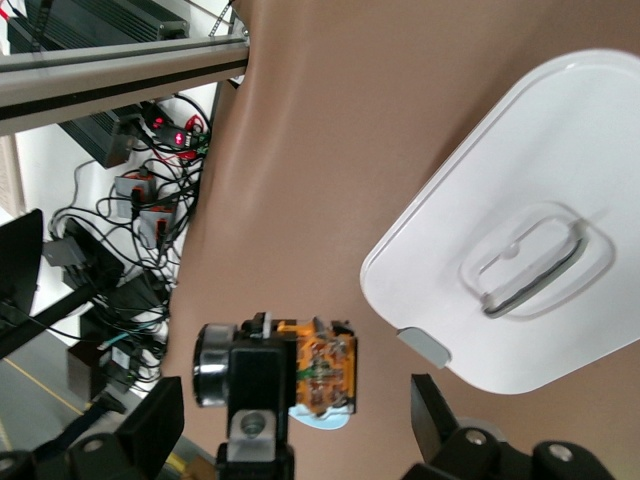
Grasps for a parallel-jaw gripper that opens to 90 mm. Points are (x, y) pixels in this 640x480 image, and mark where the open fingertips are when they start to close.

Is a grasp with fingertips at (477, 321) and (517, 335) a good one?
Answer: No

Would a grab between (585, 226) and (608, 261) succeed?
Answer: No

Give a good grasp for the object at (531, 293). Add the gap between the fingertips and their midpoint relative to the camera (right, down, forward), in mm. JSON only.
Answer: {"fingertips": [[482, 280], [569, 277]], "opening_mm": 71, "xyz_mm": [184, 34, 351]}

